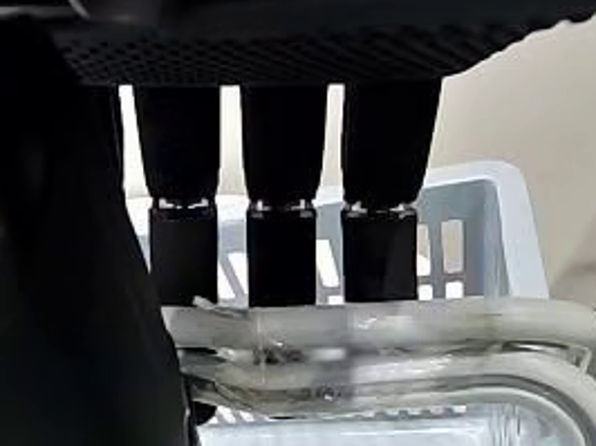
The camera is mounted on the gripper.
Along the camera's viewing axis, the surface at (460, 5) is 6.6 centimetres out.
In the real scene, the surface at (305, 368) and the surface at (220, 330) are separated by 1.3 centimetres, point to point.
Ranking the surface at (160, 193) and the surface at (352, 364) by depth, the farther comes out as the surface at (160, 193).
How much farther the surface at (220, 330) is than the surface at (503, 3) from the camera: 2.9 centimetres.
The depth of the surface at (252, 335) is 9.7 centimetres.
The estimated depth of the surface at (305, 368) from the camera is 9.1 centimetres.
